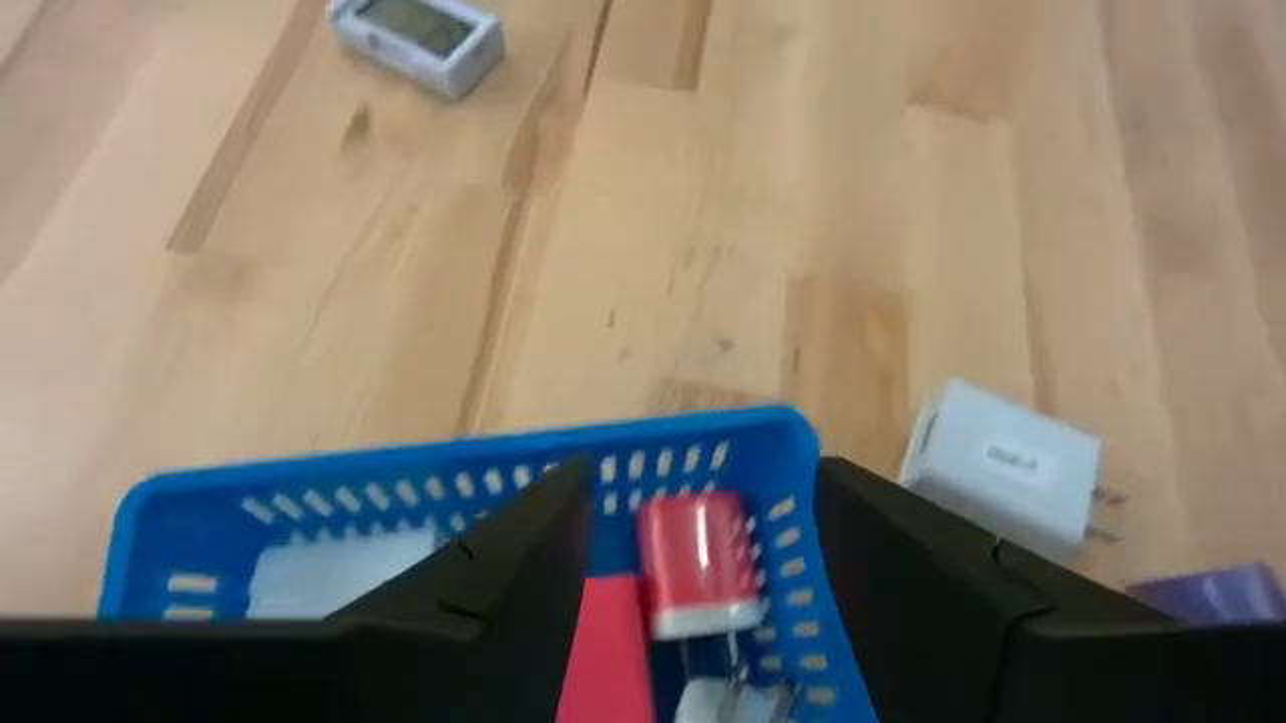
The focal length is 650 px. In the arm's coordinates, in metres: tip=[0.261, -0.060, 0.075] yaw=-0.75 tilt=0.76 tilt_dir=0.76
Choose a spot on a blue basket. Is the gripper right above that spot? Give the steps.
Blue basket: pixel (203, 519)
Going straight down, the gripper lands at: (677, 534)
Error right in the picture ≈ -0.108 m
Error up in the picture ≈ 0.000 m
Picture right, in the arm's axes = (cos(yaw), sin(yaw)) = (cos(-0.75), sin(-0.75)) = (0.732, -0.682)
Picture up, in the arm's axes = (-sin(yaw), cos(yaw)) = (0.682, 0.732)
Move = error right × picture right + error up × picture up = -0.108 × (0.732, -0.682) + 0.000 × (0.682, 0.732) = (-0.079, 0.074) m
Goal = tip + move = (0.261, -0.060) + (-0.079, 0.074) = (0.182, 0.014) m
Distance to move = √((-0.079)² + 0.074²) = 0.108 m
Lined up (within 0.02 m)? 0.108 ≥ 0.02, so no
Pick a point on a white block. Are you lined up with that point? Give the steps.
White block: pixel (997, 462)
Going straight down, the gripper lands at: (677, 534)
Error right in the picture ≈ 0.093 m
Error up in the picture ≈ 0.022 m
Picture right, in the arm's axes = (cos(yaw), sin(yaw)) = (cos(-0.75), sin(-0.75)) = (0.732, -0.682)
Picture up, in the arm's axes = (-sin(yaw), cos(yaw)) = (0.682, 0.732)
Move = error right × picture right + error up × picture up = 0.093 × (0.732, -0.682) + 0.022 × (0.682, 0.732) = (0.083, -0.047) m
Goal = tip + move = (0.261, -0.060) + (0.083, -0.047) = (0.344, -0.107) m
Distance to move = √(0.083² + (-0.047)²) = 0.095 m
Lined up (within 0.02 m)? 0.095 ≥ 0.02, so no
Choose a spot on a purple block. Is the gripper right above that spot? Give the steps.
Purple block: pixel (1230, 595)
Going straight down, the gripper lands at: (677, 534)
Error right in the picture ≈ 0.145 m
Error up in the picture ≈ -0.014 m
Picture right, in the arm's axes = (cos(yaw), sin(yaw)) = (cos(-0.75), sin(-0.75)) = (0.732, -0.682)
Picture up, in the arm's axes = (-sin(yaw), cos(yaw)) = (0.682, 0.732)
Move = error right × picture right + error up × picture up = 0.145 × (0.732, -0.682) + (-0.014) × (0.682, 0.732) = (0.097, -0.109) m
Goal = tip + move = (0.261, -0.060) + (0.097, -0.109) = (0.358, -0.169) m
Distance to move = √(0.097² + (-0.109)²) = 0.146 m
Lined up (within 0.02 m)? 0.146 ≥ 0.02, so no
